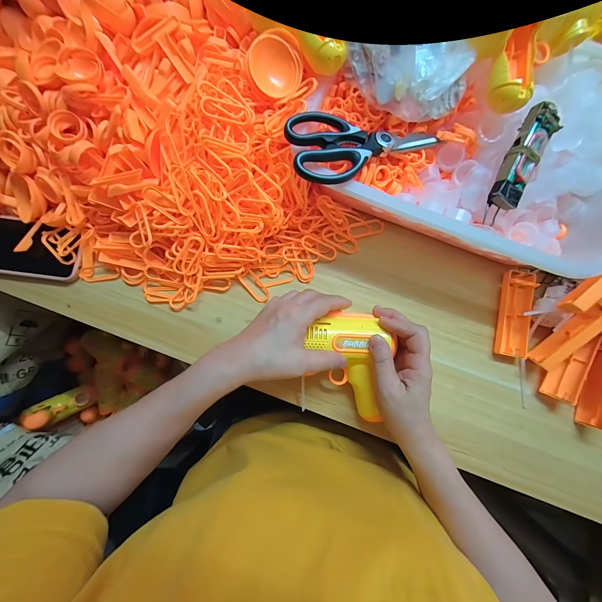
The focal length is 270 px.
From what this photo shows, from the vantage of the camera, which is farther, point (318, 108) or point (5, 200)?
point (5, 200)

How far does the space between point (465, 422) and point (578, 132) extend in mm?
366

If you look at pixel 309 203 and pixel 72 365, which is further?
pixel 72 365

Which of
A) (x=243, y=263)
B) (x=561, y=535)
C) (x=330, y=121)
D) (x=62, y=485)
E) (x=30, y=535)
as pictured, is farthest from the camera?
(x=561, y=535)

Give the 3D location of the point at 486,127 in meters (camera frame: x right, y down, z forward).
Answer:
(0.218, -0.204, 0.313)

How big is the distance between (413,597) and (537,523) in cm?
84.3

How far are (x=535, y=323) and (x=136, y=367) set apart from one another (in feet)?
2.64

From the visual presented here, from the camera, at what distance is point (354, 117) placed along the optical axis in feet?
1.03

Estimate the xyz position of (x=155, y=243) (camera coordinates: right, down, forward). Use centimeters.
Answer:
(-18.8, -7.4, 34.4)

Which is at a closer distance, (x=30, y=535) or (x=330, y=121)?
(x=30, y=535)

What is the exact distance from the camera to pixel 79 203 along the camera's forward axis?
339 millimetres

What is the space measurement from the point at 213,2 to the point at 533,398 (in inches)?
24.49

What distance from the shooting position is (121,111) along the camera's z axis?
11.86 inches

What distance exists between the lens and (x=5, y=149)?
0.33m

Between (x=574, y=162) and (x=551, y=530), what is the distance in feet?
2.85

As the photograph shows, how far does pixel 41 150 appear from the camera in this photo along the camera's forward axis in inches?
12.89

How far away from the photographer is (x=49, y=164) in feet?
1.11

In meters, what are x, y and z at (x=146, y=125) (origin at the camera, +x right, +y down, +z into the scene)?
(-0.180, -0.204, 0.310)

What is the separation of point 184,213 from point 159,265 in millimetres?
91

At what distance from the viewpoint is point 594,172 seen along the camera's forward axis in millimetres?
319

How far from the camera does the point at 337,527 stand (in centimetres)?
19.9

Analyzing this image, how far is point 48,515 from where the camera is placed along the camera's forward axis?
0.20m

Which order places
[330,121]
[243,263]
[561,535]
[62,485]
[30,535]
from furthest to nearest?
[561,535]
[243,263]
[330,121]
[62,485]
[30,535]
